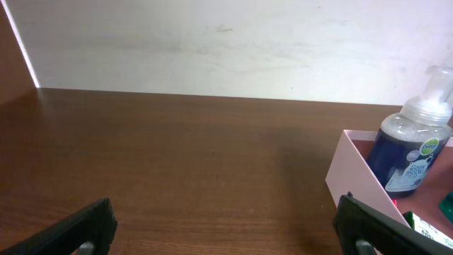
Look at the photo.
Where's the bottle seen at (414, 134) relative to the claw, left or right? Right
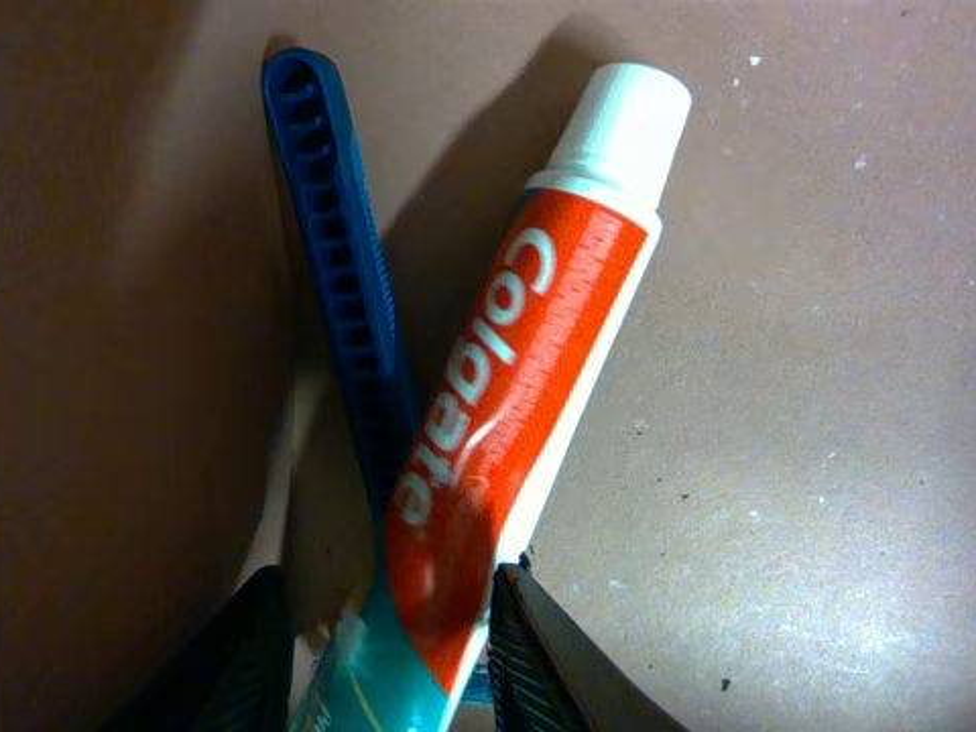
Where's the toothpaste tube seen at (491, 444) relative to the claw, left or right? Right
